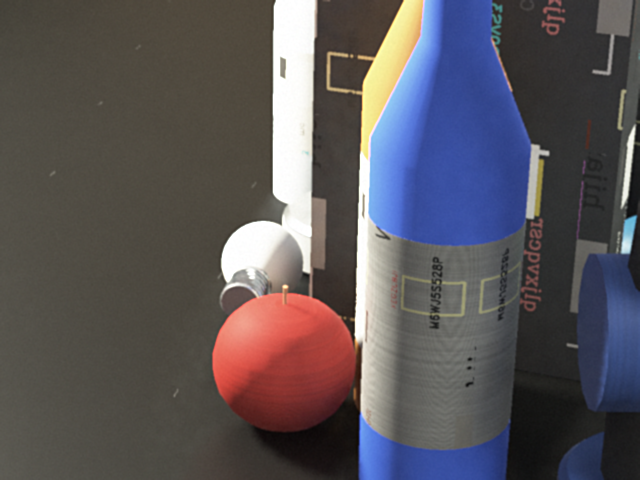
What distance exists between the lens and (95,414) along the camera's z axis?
0.88 metres

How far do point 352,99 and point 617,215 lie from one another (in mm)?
162

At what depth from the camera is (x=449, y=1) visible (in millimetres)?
707

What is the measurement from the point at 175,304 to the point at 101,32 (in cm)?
56.4

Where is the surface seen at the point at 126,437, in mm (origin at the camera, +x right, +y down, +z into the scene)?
(-104, 106, 857)

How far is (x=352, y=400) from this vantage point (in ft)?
2.94

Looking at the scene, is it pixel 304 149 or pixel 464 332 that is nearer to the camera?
pixel 464 332

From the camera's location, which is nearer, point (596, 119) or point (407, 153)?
point (407, 153)

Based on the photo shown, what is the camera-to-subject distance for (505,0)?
84.3 centimetres

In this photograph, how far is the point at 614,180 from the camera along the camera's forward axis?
863mm

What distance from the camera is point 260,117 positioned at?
1301 millimetres

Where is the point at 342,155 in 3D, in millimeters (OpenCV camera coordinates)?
(13, -48, 913)

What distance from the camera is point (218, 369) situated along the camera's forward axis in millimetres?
847

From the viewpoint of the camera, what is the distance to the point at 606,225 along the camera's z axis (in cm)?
87.5

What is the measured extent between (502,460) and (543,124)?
0.19m

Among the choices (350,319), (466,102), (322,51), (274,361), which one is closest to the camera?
(466,102)

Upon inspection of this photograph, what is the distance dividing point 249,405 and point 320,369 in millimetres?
42
